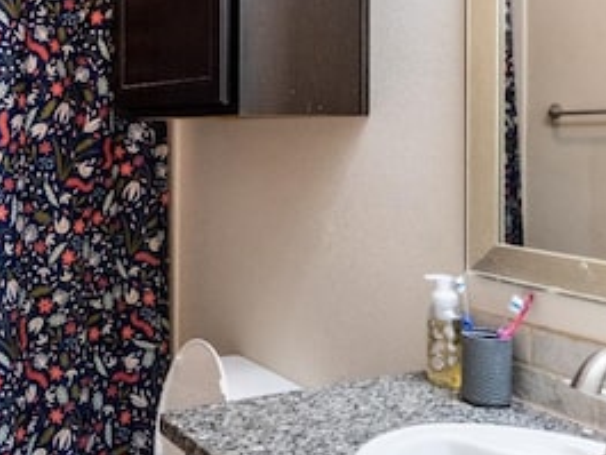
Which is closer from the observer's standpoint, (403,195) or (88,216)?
(403,195)

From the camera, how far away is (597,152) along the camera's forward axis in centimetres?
123

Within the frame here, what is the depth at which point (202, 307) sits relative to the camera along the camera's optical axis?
2.23 metres

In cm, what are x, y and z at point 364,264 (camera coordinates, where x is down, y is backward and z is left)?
(7, -164, -11)

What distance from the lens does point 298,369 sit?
184cm

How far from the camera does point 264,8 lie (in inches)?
55.6

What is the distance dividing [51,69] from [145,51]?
450 mm

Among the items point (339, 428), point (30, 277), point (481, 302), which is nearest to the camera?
point (339, 428)

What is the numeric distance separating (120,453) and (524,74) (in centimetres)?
160

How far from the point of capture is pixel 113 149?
85.9 inches

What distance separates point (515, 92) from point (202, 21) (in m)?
0.57

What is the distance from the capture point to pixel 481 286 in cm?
140

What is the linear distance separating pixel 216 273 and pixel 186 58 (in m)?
0.75

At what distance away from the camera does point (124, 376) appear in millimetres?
2299

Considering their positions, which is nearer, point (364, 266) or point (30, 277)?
point (364, 266)

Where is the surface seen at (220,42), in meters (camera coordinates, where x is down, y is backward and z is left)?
(-0.34, -1.43, 0.15)

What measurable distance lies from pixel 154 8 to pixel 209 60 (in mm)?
304

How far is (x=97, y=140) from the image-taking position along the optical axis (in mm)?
2154

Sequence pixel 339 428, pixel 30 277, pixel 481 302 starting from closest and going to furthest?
1. pixel 339 428
2. pixel 481 302
3. pixel 30 277

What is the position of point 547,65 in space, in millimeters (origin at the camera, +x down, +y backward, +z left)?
(-251, -1283, -366)

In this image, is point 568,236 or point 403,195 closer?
point 568,236

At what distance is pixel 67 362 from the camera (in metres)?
2.20

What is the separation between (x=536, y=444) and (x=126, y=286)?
1376mm
